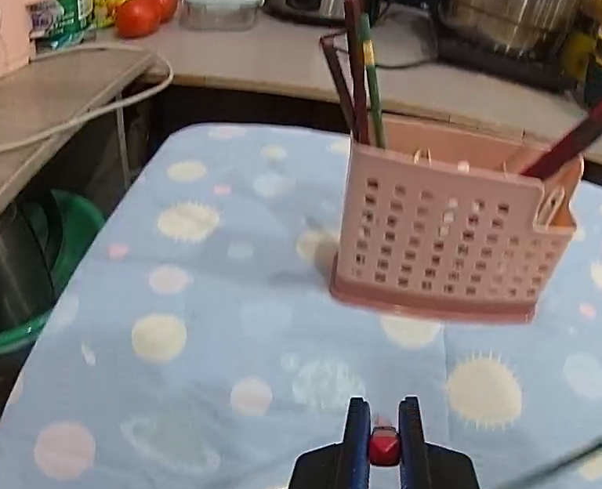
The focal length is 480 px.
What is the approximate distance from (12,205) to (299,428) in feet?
1.670

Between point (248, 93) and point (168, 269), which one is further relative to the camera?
point (248, 93)

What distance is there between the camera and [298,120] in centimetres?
73.6

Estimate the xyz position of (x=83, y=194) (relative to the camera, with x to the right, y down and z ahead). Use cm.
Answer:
(-39.4, -9.4, 80.4)

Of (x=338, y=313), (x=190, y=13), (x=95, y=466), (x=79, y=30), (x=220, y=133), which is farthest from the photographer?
(x=190, y=13)

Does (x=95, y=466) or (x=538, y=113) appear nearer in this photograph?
(x=95, y=466)

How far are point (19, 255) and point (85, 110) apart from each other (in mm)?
233

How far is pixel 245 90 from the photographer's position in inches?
28.07

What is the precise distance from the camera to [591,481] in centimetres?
27.4

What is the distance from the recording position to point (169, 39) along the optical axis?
0.795 meters

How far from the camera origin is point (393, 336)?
1.239ft

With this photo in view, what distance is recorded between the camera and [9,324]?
595 mm

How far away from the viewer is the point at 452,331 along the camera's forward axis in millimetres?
382

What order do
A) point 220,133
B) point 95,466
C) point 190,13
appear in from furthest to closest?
point 190,13
point 220,133
point 95,466

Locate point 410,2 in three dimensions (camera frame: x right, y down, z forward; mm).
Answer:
(259, -637, 1124)

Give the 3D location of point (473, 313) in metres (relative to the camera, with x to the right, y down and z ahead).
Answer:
(0.148, 0.059, 0.394)

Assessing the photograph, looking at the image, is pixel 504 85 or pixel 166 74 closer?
pixel 166 74

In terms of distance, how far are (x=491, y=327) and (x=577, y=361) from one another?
0.279ft

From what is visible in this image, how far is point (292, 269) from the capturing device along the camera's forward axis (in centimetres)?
43.3

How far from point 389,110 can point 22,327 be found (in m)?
0.585

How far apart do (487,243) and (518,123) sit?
415 mm

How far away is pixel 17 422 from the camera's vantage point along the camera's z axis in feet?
0.971

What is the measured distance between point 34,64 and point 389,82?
55.8 centimetres
